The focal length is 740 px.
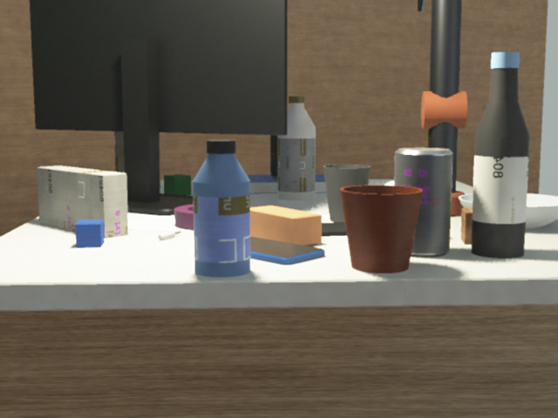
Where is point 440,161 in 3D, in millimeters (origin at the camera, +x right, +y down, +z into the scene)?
(181, -53, 833)

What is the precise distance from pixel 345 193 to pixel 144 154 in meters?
0.55

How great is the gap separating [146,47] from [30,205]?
8.792ft

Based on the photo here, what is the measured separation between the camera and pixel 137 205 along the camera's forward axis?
3.947ft

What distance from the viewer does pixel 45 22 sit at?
1346 millimetres

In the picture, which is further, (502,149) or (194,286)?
(502,149)

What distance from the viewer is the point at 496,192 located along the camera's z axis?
83.5 cm

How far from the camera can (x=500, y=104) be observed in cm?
83.4

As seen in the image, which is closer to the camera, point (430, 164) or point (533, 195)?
point (430, 164)

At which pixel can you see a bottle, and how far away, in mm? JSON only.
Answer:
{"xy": [500, 167], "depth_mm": 830}

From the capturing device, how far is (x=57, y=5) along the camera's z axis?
4.354 feet

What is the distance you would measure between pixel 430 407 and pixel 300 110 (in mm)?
1472

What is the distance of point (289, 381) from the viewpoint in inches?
105.98

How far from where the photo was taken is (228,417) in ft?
7.83

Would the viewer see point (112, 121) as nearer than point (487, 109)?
No

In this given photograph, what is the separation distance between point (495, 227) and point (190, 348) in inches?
93.04

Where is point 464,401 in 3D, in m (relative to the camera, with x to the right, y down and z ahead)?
(0.625, 0.652, 2.510)

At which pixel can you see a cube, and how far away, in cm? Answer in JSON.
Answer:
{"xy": [90, 233], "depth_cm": 90.6}

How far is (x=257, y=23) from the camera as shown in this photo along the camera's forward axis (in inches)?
44.13
